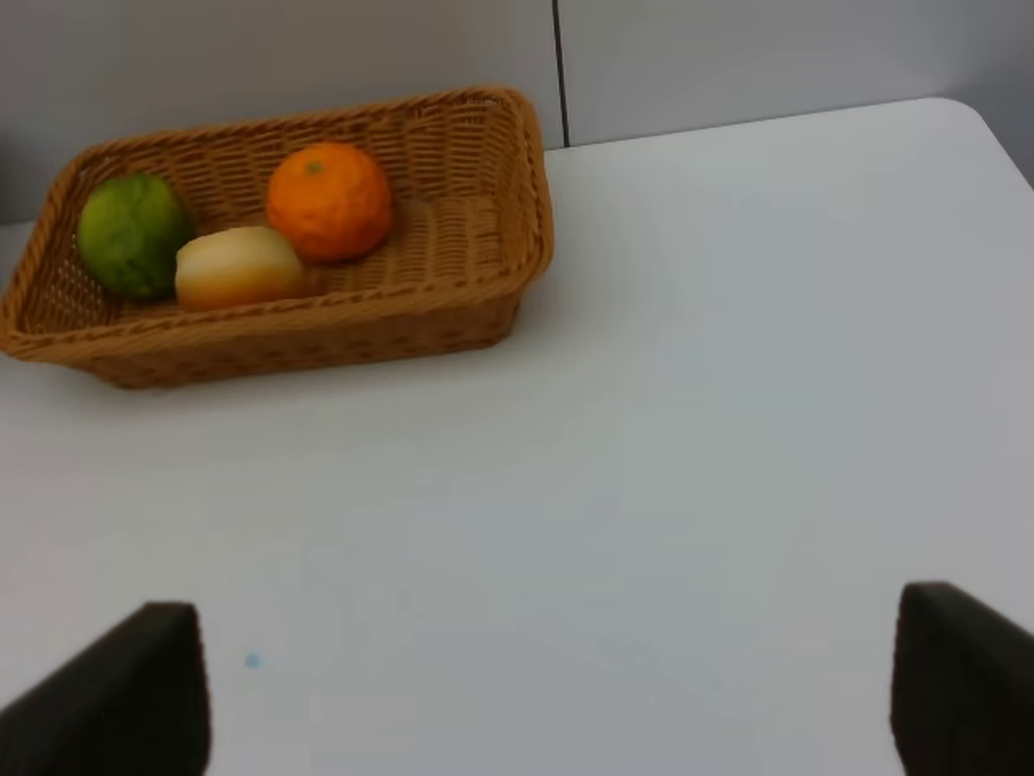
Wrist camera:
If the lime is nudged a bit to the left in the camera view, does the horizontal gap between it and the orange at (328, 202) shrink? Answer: no
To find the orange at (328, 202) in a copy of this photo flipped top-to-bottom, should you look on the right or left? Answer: left
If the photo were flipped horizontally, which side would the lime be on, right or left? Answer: right
